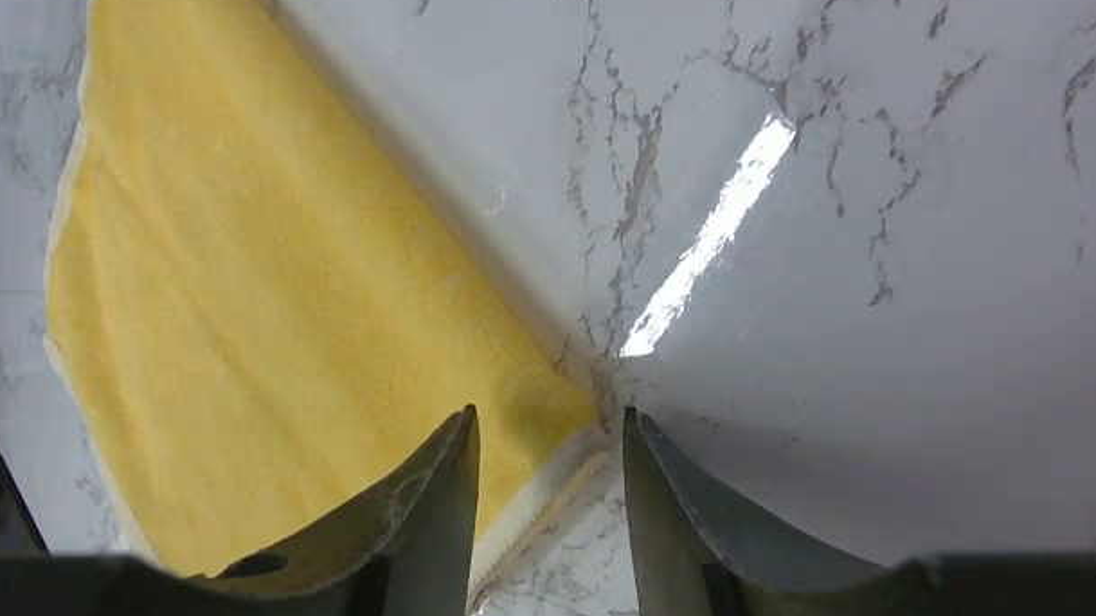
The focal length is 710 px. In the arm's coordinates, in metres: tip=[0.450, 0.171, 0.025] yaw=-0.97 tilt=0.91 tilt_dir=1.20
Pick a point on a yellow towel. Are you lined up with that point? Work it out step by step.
Yellow towel: pixel (270, 319)
Going straight down, the gripper lands at: (572, 424)
Error right in the image ≈ -0.111 m
Error up in the image ≈ 0.015 m
Image right, in the arm's axes = (cos(yaw), sin(yaw)) = (cos(-0.97), sin(-0.97)) = (0.565, -0.825)
Image up, in the arm's axes = (-sin(yaw), cos(yaw)) = (0.825, 0.565)
Move = error right × image right + error up × image up = -0.111 × (0.565, -0.825) + 0.015 × (0.825, 0.565) = (-0.050, 0.100) m
New position = tip + move = (0.450, 0.171) + (-0.050, 0.100) = (0.400, 0.271) m
Length of the move = √((-0.050)² + 0.100²) = 0.112 m
Lined up (within 0.02 m)? 0.112 ≥ 0.02, so no
